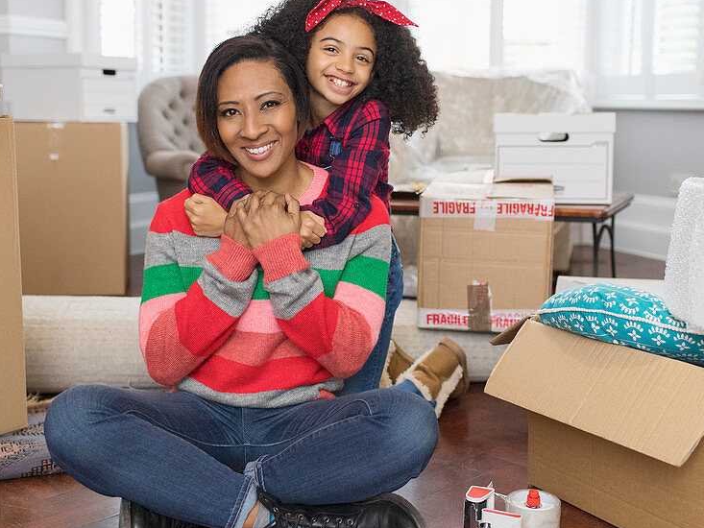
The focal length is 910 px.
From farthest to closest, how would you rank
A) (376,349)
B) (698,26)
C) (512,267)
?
(698,26) > (512,267) > (376,349)

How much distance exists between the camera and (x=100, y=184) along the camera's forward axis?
126 inches

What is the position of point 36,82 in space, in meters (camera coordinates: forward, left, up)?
(3.16, 1.10, 0.63)

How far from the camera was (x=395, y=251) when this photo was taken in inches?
76.9

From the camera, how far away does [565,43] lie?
4795 mm

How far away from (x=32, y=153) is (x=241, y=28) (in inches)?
58.4

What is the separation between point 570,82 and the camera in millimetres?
4267

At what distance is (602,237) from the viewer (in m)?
4.65

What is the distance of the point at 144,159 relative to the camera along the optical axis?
388 centimetres

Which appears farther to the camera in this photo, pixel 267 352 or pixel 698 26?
pixel 698 26

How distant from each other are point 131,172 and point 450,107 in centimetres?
163

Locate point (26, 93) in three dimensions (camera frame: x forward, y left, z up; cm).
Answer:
(317, 114, 60)

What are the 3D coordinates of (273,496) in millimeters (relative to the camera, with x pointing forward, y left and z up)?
(1490, 128, -376)

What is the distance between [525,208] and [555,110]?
1.91 m

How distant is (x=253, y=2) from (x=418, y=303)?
2.94 metres

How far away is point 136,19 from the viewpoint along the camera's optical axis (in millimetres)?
4509

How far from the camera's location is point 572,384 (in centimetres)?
163

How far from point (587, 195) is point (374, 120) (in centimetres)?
128

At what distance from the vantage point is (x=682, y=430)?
1.42 metres

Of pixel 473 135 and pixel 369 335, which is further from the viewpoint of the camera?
pixel 473 135

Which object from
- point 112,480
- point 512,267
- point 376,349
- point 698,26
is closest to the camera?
point 112,480

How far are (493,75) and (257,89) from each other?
9.75 ft

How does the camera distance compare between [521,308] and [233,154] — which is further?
[521,308]
